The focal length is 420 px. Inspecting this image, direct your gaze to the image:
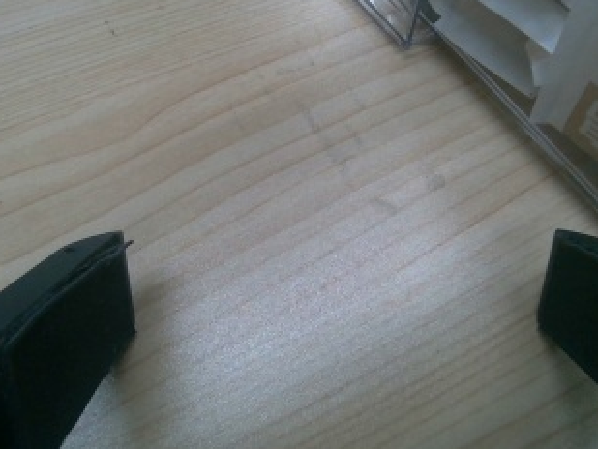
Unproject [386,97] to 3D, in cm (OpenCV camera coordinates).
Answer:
(2.8, -4.1, 13.6)

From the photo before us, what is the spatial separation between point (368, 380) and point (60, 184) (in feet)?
0.333

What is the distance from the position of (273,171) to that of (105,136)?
0.176 feet

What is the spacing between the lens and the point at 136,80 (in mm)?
137

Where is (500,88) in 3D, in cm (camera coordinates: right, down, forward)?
(6.5, -4.4, 13.5)

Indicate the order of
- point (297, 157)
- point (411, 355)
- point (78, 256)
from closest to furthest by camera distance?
point (78, 256)
point (411, 355)
point (297, 157)

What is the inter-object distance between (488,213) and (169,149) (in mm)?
95

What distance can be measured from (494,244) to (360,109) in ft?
0.187

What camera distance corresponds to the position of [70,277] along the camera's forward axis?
68 millimetres

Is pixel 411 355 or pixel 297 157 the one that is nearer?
pixel 411 355

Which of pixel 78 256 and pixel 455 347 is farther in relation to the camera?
pixel 455 347

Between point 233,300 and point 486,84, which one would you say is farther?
point 486,84

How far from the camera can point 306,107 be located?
5.26 inches

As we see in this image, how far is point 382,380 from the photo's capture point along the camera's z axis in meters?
0.102

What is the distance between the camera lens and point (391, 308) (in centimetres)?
10.9

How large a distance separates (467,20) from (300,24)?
0.056 metres

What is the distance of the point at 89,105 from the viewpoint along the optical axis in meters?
0.133

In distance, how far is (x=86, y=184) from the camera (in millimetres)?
121

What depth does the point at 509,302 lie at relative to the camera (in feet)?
0.361

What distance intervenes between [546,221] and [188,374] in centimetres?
10.5

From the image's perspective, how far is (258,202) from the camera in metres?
0.120

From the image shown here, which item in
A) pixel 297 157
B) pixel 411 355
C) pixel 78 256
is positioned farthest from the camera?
pixel 297 157

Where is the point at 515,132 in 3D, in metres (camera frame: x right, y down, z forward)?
(0.067, -0.029, 0.131)
